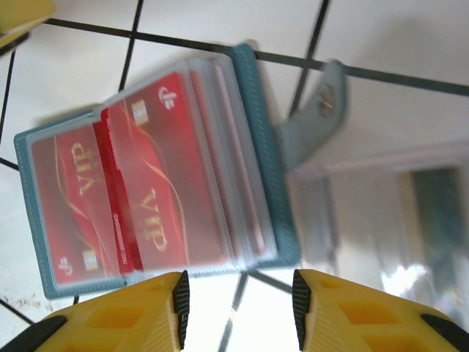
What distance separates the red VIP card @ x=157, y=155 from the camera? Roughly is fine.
0.14 meters
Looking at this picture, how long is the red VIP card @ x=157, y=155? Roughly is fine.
0.09 meters
